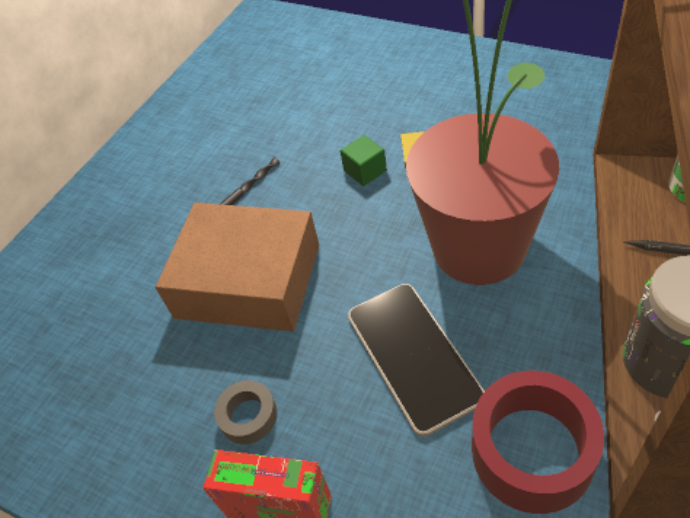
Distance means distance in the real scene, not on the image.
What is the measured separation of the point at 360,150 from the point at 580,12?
1470mm

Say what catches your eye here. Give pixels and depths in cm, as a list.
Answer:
- block (363,160): 77.3 cm
- phone (415,360): 64.3 cm

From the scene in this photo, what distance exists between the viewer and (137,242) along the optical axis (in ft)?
2.60

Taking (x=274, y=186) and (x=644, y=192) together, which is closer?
(x=644, y=192)

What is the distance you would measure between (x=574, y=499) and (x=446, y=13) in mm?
1752

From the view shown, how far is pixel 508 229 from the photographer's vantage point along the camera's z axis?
59.9cm

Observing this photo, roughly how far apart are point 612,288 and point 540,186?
0.14 m

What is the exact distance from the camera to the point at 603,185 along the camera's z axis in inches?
28.83

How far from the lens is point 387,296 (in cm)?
69.2

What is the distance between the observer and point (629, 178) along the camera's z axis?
2.408 feet

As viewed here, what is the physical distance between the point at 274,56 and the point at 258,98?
3.69 inches

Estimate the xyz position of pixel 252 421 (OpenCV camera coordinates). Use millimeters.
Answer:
(-82, 144, 617)

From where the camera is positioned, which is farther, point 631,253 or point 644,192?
point 644,192

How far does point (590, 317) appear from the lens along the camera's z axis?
2.147 ft

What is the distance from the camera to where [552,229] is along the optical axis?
72.6 centimetres

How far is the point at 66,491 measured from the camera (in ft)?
2.04

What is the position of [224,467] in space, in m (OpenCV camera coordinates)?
(-0.092, 0.160, 0.535)
